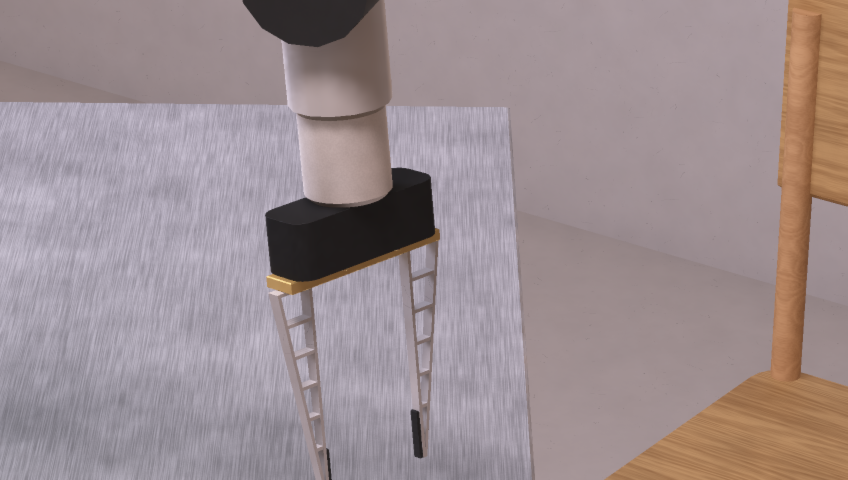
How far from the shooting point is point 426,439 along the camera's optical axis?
5.338 feet

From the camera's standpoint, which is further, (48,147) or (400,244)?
(48,147)

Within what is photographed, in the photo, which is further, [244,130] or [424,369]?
[244,130]

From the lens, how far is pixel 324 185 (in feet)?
5.059

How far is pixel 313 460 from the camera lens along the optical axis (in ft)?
5.190

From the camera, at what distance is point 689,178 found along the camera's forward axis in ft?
14.331

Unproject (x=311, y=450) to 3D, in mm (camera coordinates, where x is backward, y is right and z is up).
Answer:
(-1579, -54, -101)

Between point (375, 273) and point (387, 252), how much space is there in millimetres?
512

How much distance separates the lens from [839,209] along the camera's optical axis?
4.244 m

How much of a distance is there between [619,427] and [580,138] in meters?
0.611

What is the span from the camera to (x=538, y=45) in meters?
4.443

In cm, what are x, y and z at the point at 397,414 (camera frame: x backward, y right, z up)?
(-189.9, -1.5, -10.1)

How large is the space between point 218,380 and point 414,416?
337mm

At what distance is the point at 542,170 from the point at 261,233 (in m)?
2.394

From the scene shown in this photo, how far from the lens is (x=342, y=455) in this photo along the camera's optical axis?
1.852 m

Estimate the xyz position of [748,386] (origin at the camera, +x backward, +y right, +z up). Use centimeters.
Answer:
(-303.6, 30.0, -13.5)

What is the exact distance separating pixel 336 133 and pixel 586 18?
2872mm

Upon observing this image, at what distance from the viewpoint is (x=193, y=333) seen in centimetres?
199.5

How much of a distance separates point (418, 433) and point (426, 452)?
0.012 meters

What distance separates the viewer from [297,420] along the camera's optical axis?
1.891m
